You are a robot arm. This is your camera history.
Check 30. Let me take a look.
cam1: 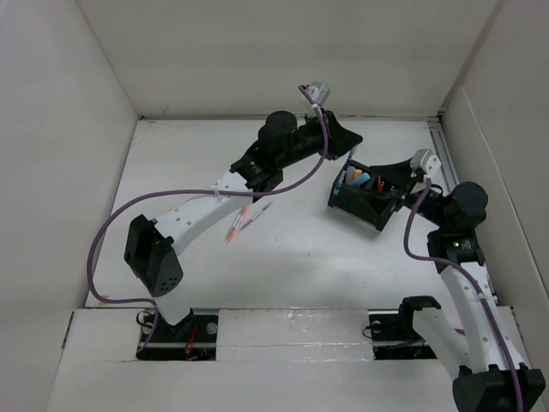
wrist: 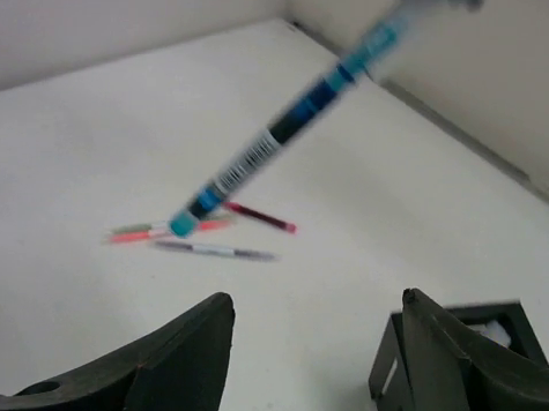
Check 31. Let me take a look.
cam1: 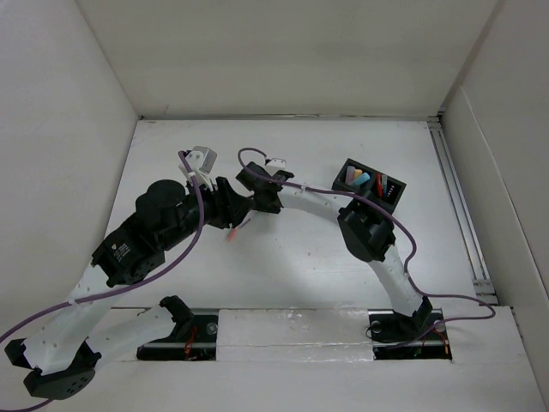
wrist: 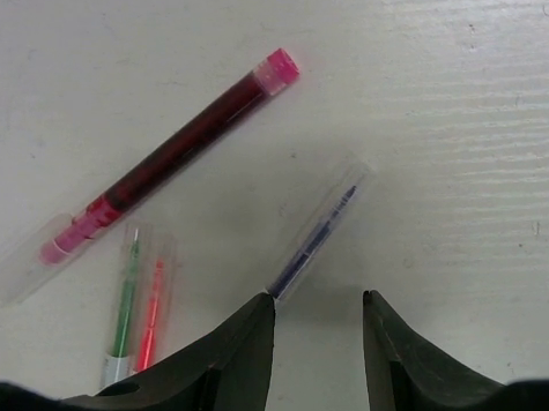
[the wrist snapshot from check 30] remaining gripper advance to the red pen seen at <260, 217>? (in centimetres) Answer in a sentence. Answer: The gripper's remaining advance to be level with the red pen seen at <260, 217> is 30 cm.
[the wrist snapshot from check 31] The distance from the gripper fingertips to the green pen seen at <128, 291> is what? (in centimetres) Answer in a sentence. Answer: The distance from the fingertips to the green pen seen at <128, 291> is 7 cm.
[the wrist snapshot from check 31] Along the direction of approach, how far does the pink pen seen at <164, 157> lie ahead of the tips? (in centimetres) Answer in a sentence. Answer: Only counting the approach direction, the pink pen seen at <164, 157> is forward of the fingertip plane by 3 cm.
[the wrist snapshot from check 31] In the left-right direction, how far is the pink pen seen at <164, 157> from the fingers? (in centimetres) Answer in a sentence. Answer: The horizontal offset in the image from the tool tip to the pink pen seen at <164, 157> is 5 cm left.
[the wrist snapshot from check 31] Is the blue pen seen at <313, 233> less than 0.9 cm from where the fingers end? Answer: No
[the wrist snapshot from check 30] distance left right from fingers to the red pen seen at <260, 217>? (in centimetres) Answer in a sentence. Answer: To be in line with the red pen seen at <260, 217>, the fingertips should slide 8 cm left.
